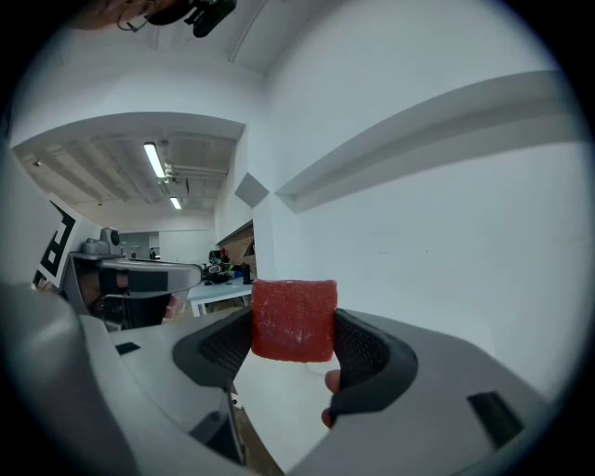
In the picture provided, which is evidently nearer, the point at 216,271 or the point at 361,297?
the point at 361,297

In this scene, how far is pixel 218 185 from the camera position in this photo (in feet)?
11.889

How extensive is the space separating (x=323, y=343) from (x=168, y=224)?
6949mm

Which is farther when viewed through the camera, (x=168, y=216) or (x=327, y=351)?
(x=168, y=216)

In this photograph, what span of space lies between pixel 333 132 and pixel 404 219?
445 millimetres

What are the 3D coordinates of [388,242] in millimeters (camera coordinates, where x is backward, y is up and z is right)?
(-504, -17, 360)

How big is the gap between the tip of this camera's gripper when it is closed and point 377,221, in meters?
0.559

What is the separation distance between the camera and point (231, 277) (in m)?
1.603

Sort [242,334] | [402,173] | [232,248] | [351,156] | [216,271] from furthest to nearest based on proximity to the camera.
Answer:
[232,248] → [216,271] → [351,156] → [402,173] → [242,334]

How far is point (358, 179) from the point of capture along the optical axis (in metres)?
0.592

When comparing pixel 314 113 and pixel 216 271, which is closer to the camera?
pixel 314 113

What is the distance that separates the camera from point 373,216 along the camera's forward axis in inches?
21.68

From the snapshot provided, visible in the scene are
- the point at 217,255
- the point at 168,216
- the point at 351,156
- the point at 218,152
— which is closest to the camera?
the point at 351,156

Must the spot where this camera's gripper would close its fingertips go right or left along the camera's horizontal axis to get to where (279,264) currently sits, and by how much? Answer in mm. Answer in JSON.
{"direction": "left", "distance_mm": 114}

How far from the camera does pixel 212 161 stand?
8.260 feet

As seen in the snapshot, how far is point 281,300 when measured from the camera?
0.293 ft

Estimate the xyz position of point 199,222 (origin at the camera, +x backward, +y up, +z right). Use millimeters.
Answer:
(-5240, 649, -4162)

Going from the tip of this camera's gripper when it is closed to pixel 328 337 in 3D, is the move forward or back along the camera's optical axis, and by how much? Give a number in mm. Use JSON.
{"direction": "back", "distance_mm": 24}

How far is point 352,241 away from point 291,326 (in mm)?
617

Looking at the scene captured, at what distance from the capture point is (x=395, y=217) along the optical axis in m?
0.474

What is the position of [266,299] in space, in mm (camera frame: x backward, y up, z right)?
(-90, -42, -21)

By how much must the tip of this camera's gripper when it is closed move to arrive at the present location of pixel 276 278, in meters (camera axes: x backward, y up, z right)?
(-0.792, -0.214, -0.132)

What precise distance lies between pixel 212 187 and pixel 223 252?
1.973m

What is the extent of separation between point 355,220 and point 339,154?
30.3 cm

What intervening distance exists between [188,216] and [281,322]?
266.58 inches

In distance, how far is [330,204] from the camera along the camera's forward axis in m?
0.741

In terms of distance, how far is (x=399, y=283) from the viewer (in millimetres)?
463
